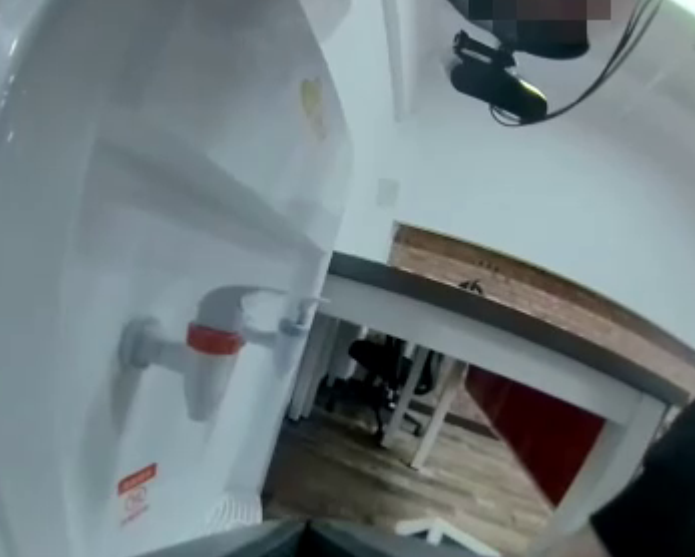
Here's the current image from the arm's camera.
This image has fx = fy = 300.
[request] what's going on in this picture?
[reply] it's a tilted close-up of a white water dispenser with taps, with a wood-look floor and a black office chair in the room behind it.
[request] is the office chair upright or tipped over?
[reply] it's upright, standing on its base.
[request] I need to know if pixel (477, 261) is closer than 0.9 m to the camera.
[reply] No.
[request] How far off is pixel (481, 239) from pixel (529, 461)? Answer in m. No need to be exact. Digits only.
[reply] 1.8
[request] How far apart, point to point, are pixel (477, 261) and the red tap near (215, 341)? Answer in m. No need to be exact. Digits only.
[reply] 2.3
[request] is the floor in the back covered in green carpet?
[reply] no, the floor looks like light brown wood planks.
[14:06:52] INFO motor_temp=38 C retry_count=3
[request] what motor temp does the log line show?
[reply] it shows a motor temp of 38 C.
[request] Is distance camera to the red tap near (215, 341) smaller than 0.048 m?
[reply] No.
